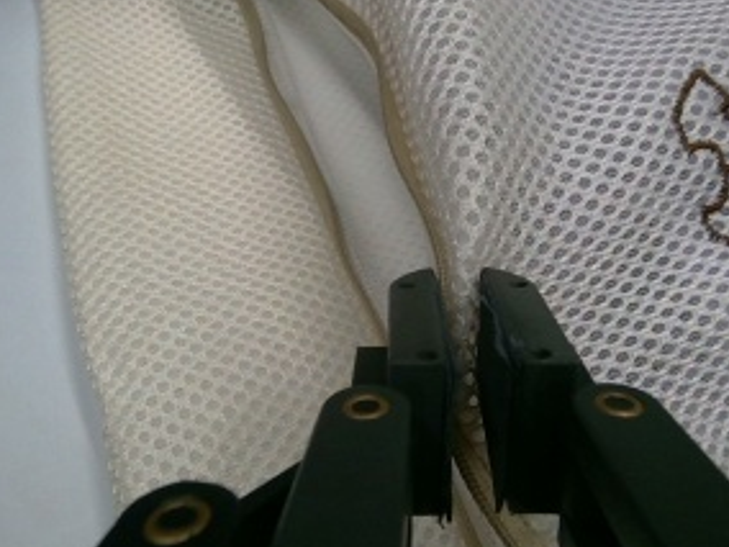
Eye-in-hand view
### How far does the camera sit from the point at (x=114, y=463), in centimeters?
I'd say 13.4 centimeters.

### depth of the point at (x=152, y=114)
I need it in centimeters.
Roughly 18.4 centimeters.

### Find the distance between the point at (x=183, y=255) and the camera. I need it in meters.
Roughly 0.161 meters from the viewpoint.

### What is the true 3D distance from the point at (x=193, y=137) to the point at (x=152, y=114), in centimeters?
Around 1.6 centimeters.

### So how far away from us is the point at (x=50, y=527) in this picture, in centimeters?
Close to 13.7 centimeters.

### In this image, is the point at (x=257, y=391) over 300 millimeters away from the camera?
Nope.

